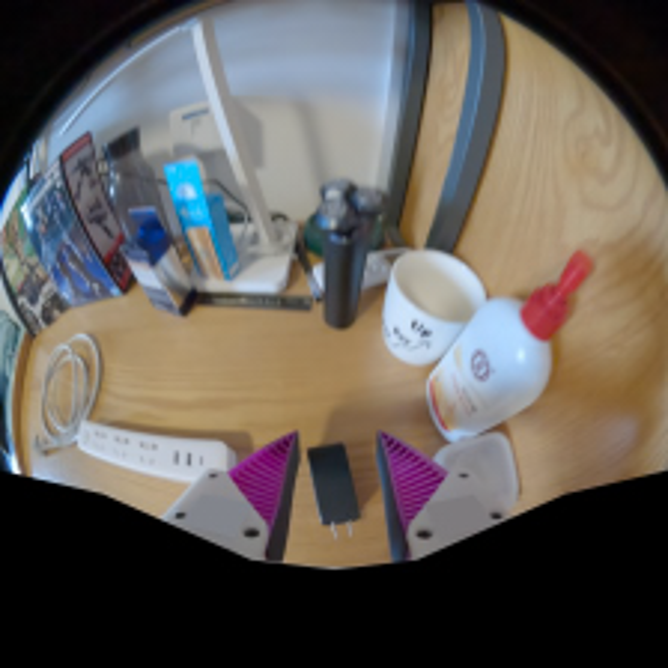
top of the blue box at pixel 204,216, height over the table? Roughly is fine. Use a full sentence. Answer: The top of the blue box at pixel 204,216 is 18 centimeters above the table.
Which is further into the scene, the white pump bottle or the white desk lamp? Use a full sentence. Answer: Of the white pump bottle and the white desk lamp, the more remote from the camera is the white desk lamp.
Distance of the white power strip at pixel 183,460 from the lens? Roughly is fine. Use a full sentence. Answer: Measured from the camera, the white power strip at pixel 183,460 is 18 centimeters away.
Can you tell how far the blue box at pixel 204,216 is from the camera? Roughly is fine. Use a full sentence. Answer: Looking through the camera, the blue box at pixel 204,216 is about 23 centimeters away.
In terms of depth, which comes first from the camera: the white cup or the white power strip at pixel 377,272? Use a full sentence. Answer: For the white cup versus the white power strip at pixel 377,272, closer to the camera is the white cup.
